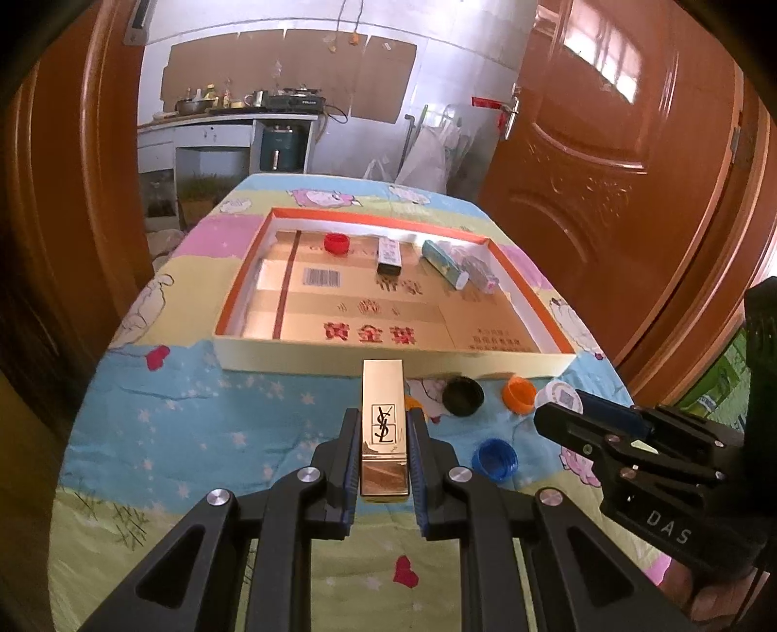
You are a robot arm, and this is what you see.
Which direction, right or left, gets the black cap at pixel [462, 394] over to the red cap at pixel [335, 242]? Left
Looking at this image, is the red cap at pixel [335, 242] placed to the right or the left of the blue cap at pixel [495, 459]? Left
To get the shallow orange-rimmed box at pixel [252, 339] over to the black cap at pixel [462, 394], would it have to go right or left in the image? Right
